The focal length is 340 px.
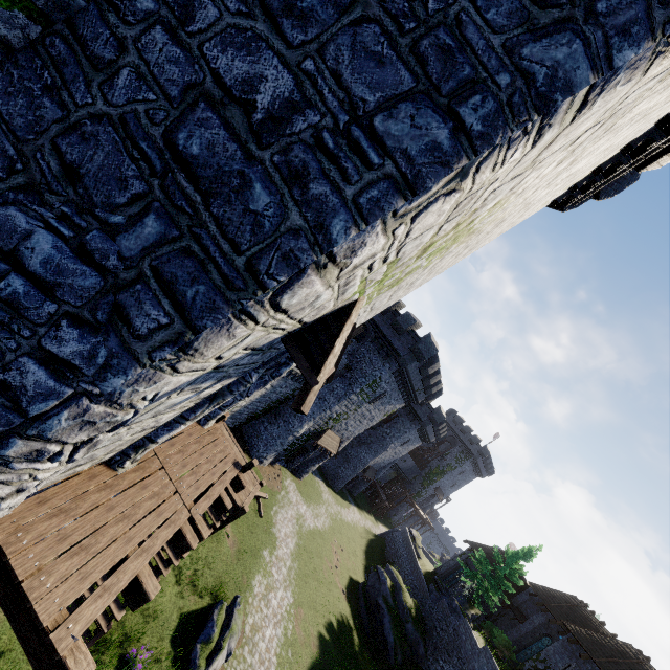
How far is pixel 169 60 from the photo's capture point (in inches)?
109

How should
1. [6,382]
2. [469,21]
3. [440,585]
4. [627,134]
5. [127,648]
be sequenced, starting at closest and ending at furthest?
1. [6,382]
2. [469,21]
3. [627,134]
4. [127,648]
5. [440,585]

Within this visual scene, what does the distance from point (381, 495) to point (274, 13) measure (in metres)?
57.0

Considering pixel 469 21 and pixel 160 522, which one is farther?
pixel 160 522

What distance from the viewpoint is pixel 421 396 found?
111 feet

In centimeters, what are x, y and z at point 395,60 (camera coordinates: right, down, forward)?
(49, -222, 270)

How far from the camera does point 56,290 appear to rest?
100 inches

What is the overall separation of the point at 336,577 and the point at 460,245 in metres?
30.6

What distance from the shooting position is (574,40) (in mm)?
2656

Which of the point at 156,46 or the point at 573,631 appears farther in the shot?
the point at 573,631

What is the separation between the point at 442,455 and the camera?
66125 millimetres

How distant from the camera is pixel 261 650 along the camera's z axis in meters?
15.6

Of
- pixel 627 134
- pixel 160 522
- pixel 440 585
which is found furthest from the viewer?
pixel 440 585

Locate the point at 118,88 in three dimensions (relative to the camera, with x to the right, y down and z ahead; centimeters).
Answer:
(-179, -205, 278)

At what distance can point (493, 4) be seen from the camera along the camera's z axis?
106 inches

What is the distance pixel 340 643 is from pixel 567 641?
60.4 feet

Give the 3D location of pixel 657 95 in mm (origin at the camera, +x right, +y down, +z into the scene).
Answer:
(4274, -3166, 4434)

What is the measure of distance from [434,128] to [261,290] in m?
1.89

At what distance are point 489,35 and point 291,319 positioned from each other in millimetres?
3041

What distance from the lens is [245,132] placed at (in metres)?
2.71

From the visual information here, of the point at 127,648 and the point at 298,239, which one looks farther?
the point at 127,648

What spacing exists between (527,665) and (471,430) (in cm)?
4262

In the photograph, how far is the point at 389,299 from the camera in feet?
31.6
